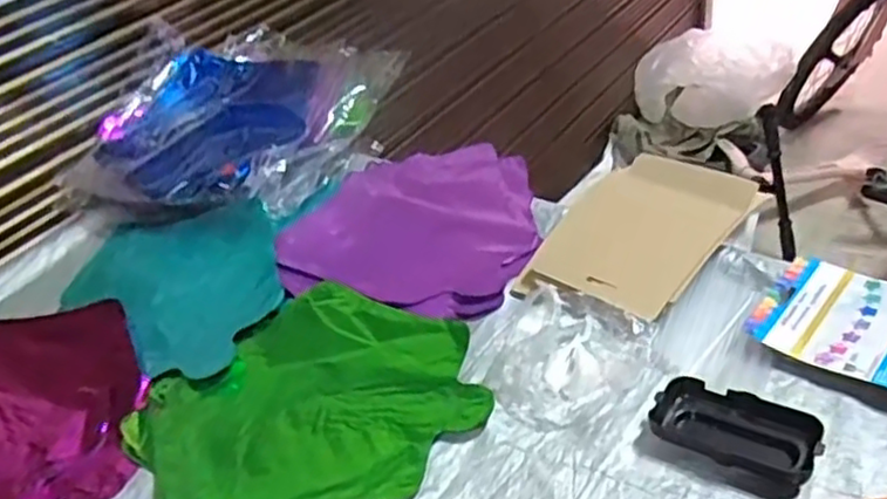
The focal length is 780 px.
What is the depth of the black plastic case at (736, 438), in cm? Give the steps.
Edges: (655, 396), (822, 454)
Physical span ≈ 12.0 cm
Span in the image = √((822 - 655)² + (454 - 396)²) = 177 px
Depth = focal length × physical span / span in the image = 780 × 12.0 / 177 = 52.9 cm
